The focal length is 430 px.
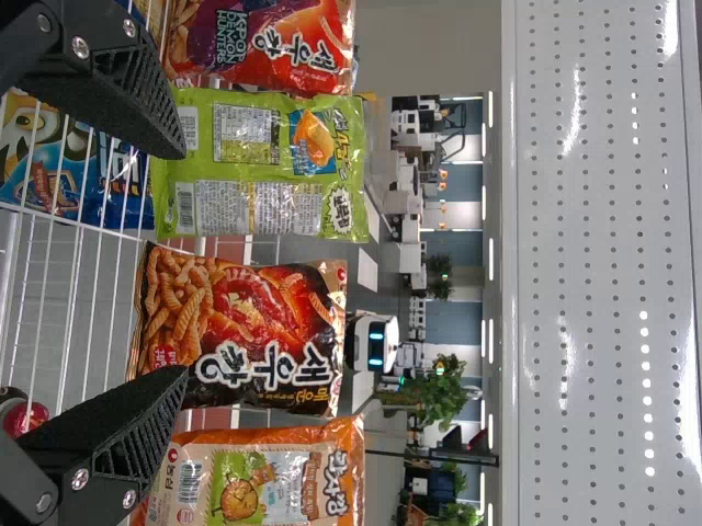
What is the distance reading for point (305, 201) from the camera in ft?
1.50

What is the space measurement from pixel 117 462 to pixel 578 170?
18.11 inches

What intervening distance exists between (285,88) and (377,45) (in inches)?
70.66

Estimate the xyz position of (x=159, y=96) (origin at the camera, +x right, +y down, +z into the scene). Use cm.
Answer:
(-6.2, -5.2, 13.5)

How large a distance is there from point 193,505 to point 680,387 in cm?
45.5

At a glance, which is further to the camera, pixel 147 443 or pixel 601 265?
pixel 601 265

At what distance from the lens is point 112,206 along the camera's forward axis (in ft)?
1.49

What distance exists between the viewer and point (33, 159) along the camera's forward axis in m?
0.43

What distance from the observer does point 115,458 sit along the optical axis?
10.8cm

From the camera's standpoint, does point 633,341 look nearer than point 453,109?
Yes

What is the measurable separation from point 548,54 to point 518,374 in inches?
13.31

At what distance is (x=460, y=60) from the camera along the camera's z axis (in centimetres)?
209.9

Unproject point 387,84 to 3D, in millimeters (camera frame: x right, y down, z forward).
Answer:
(173, -958, 2342)

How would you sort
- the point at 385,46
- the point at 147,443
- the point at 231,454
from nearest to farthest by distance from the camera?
the point at 147,443 → the point at 231,454 → the point at 385,46

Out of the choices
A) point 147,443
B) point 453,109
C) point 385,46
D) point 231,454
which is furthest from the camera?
point 453,109

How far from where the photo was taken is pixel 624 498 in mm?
389

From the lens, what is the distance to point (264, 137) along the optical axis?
0.43 meters

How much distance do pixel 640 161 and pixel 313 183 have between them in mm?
331

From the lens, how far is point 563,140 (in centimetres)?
44.4

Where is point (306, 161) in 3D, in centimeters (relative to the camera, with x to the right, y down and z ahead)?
(-5.1, -10.3, 45.0)

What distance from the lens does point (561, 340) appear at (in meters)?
0.42

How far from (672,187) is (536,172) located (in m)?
0.13

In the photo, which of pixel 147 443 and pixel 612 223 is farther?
pixel 612 223
